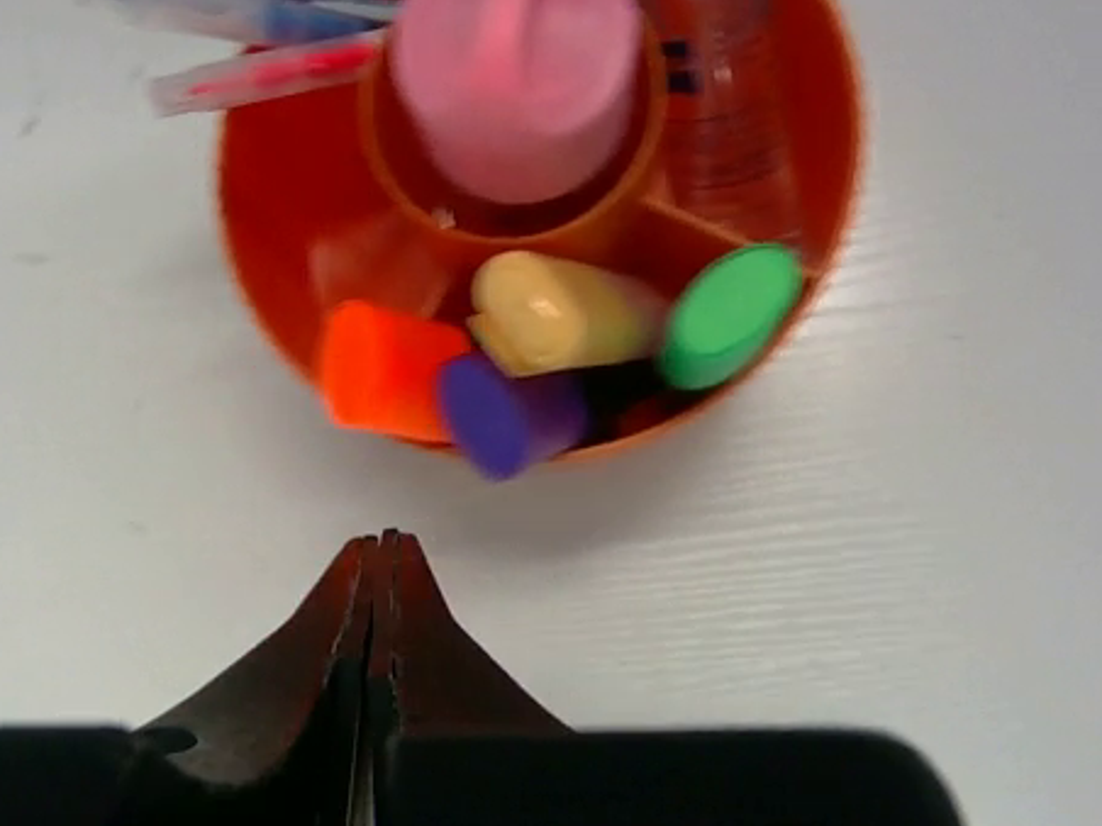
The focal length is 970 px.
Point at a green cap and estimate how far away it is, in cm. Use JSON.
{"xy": [735, 308], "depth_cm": 17.4}
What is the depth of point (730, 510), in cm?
29.6
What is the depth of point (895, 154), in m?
0.298
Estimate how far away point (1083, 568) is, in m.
0.276
